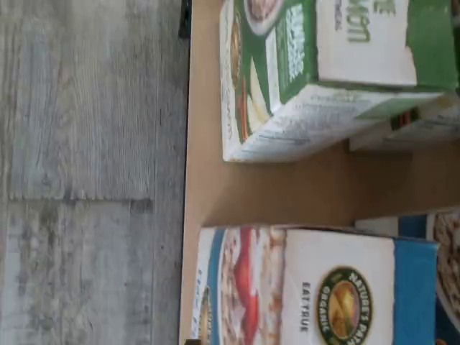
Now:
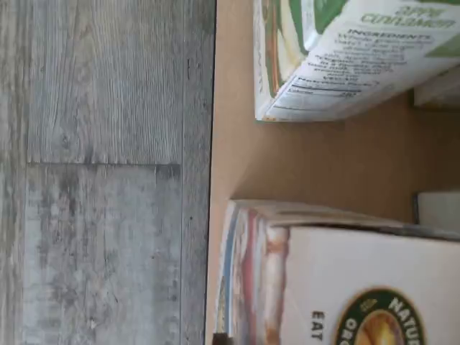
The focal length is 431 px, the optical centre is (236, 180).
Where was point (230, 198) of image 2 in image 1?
[202, 226]
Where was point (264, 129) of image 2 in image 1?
[229, 169]
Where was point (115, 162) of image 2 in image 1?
[92, 197]
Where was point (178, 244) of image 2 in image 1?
[150, 272]
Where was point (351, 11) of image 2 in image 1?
[304, 94]
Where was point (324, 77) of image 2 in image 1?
[283, 131]
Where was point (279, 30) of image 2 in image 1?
[248, 95]
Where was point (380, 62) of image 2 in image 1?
[323, 122]
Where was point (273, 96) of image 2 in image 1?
[242, 143]
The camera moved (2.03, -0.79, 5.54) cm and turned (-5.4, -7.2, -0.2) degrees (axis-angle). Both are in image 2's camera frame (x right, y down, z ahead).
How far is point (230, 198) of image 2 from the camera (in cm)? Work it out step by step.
Match in image 1: (202, 226)
Lens distortion: small
With the camera's turn undone = (202, 226) rotated by (5.4, 7.2, 0.2) degrees = (256, 185)
Shift in x = 256 − 230 = 26 px
Pixels from centre = 256 − 236 = 20 px
Depth = (focal length × move right − pixels from centre × move ahead) / shift = (431 × 2.03 − 20 × 5.54) / 26 = (874.93 − 110.8) / 26 = 764.13 / 26 = 29.4 cm
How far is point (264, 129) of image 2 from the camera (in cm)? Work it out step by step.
Match in image 1: (229, 169)
Lens distortion: small
With the camera's turn undone = (229, 169) rotated by (5.4, 7.2, 0.2) degrees = (284, 128)
Shift in x = 284 − 264 = 20 px
Pixels from centre = 284 − 236 = 48 px
Depth = (focal length × move right − pixels from centre × move ahead) / shift = (431 × 2.03 − 48 × 5.54) / 20 = (874.93 − 265.92) / 20 = 609.01 / 20 = 30.5 cm
